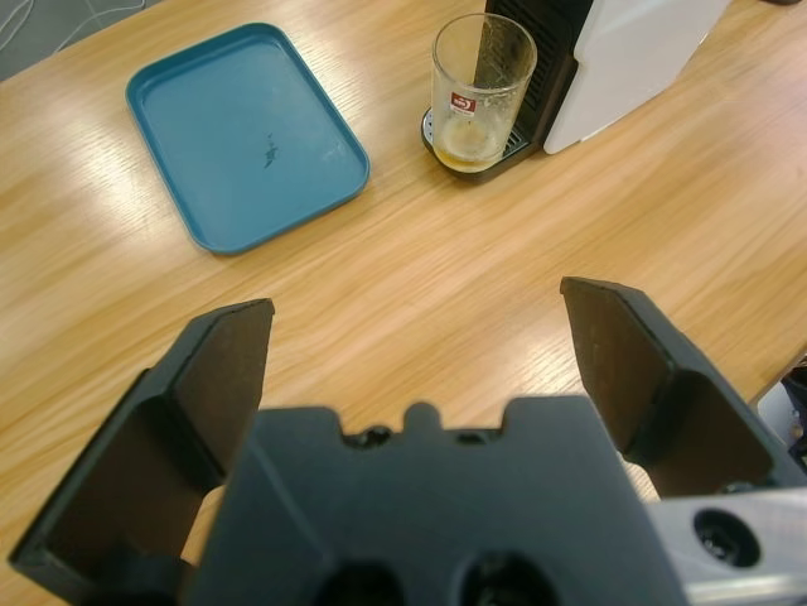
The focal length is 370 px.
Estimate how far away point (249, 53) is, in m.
0.389
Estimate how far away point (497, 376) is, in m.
0.305
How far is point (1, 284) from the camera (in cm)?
31.8
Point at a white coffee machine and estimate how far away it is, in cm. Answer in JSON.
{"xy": [631, 57], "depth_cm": 28.6}
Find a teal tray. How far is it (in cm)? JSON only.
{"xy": [246, 133], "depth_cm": 36.3}
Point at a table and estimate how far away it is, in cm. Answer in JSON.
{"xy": [416, 270], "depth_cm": 33.0}
